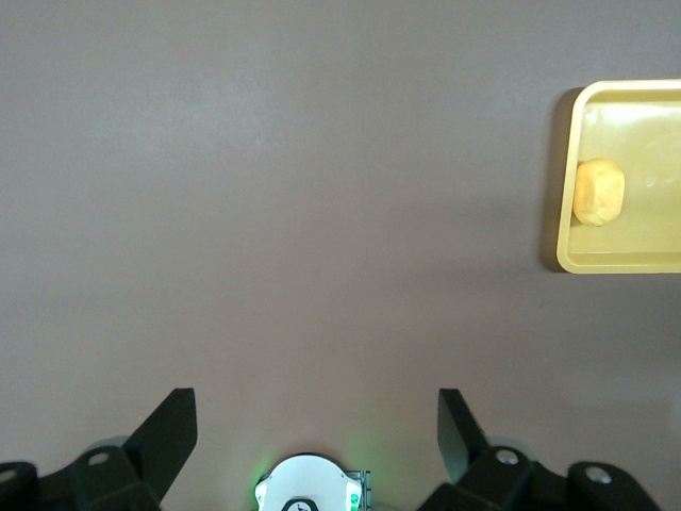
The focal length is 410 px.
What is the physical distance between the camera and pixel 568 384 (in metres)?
0.669

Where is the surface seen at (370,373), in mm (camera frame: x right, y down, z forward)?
(44, 185, 676)

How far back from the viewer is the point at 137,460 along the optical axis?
0.113m

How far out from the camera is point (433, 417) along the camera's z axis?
27.28 inches

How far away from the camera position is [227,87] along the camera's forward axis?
0.576 metres

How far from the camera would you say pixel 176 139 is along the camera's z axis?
596 millimetres

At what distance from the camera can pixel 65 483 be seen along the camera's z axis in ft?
0.332

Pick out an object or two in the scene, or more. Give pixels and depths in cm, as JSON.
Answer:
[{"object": "potato", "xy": [599, 193], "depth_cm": 56.2}]

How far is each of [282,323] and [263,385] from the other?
11.9 centimetres

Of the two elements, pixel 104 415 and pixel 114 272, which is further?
pixel 104 415

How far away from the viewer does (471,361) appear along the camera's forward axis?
2.184 feet

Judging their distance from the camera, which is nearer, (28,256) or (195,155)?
(195,155)

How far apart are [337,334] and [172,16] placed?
0.514m

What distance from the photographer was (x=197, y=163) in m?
0.603

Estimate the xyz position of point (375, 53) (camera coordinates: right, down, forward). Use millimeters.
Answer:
(43, -281, 558)

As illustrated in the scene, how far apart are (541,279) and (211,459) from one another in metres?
0.637

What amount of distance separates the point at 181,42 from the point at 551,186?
561mm

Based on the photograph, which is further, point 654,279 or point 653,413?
point 653,413
